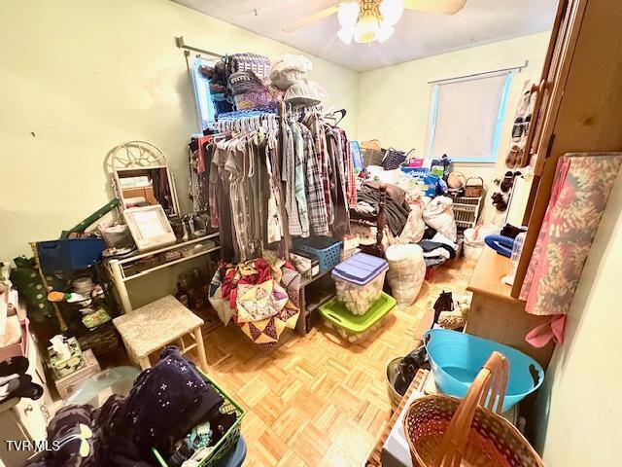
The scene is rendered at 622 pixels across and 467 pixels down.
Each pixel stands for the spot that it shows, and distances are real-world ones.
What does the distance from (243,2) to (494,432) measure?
9.76 ft

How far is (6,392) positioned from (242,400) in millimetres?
1026

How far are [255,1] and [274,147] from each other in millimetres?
1440

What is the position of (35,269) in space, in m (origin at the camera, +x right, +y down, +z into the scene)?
(-1.72, 0.22, 1.54)

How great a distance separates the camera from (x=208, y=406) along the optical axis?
0.78 meters

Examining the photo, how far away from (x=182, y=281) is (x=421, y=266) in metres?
2.21

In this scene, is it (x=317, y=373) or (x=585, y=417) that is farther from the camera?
(x=317, y=373)

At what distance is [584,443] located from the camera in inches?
20.0

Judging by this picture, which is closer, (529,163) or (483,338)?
(483,338)

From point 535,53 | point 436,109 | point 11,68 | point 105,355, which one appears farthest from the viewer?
point 436,109

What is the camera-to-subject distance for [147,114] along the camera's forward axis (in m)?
1.99

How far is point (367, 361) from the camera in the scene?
67.2 inches

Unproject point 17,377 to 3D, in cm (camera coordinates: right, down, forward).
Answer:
(-92, 45, 78)

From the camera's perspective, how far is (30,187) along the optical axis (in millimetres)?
1575

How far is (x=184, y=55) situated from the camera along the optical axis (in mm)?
2104

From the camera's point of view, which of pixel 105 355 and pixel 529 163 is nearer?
pixel 529 163

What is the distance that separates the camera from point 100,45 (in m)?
1.71

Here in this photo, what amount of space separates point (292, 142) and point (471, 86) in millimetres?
3177

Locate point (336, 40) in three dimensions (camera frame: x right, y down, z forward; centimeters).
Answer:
(30, -222, 285)

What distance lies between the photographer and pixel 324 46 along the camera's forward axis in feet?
9.90

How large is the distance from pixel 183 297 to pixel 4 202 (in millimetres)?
1247

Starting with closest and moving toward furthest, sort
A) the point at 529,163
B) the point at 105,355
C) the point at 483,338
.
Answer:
1. the point at 483,338
2. the point at 529,163
3. the point at 105,355

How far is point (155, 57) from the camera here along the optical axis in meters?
1.96
